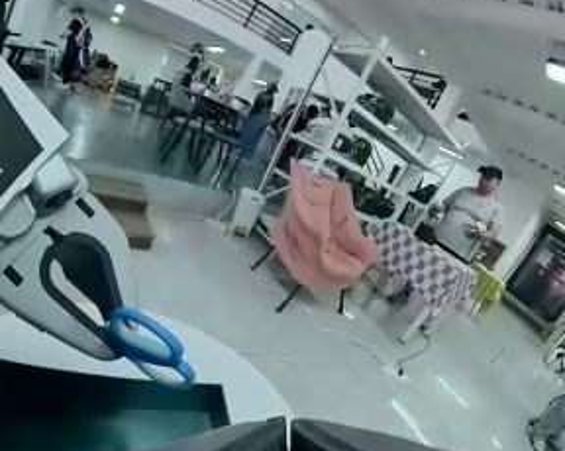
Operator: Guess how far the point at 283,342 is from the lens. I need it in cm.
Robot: approximately 166 cm
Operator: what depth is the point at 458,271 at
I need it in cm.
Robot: approximately 207 cm
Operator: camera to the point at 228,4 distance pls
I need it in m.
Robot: approximately 7.29 m
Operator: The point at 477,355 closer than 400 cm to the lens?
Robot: yes
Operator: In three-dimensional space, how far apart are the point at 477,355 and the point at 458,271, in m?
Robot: approximately 1.64 m
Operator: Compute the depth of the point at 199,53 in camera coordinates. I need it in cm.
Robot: approximately 583 cm
